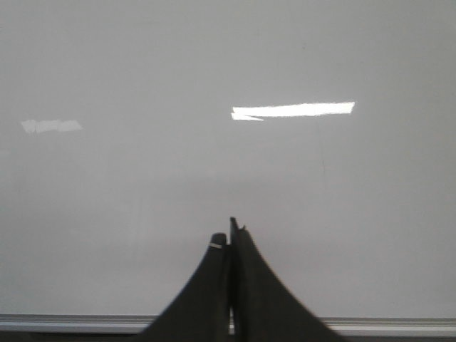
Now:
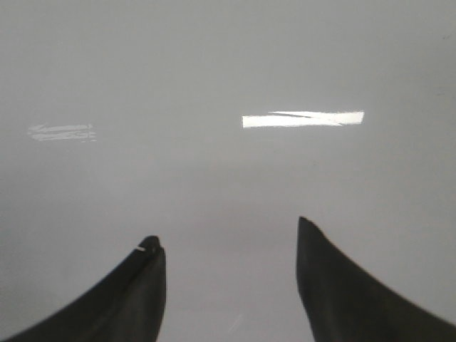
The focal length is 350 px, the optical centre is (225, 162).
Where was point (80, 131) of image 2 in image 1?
[31, 19]
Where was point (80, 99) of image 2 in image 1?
out of view
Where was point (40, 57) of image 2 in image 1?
out of view
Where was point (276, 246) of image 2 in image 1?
[258, 146]
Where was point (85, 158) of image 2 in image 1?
[36, 51]
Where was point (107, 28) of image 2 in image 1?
out of view
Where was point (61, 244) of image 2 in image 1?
[11, 154]
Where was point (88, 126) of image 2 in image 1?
[39, 13]
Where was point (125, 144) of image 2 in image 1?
[81, 32]
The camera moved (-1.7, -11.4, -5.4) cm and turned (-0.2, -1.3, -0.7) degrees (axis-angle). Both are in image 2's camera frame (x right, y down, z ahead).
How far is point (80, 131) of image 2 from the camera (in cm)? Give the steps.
In image 1: (31, 19)
Lens distortion: small
Corrected for the turn = (31, 19) rotated by (0.2, 1.3, 0.7) degrees = (43, 17)
Parallax in y = 17 − 131 = -114 px
Pixels from centre = 17 − 162 = -145 px
Depth = (focal length × move down − pixels from centre × move ahead) ÷ parallax = (350 × (-11.4) − (-145) × (-5.4)) ÷ (-114) = (-3990 − 783) ÷ (-114) = -4773 ÷ (-114) = 41.9 cm
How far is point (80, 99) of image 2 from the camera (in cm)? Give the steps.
In image 1: out of view, so can't triangulate
Depth ≈ 42.2 cm
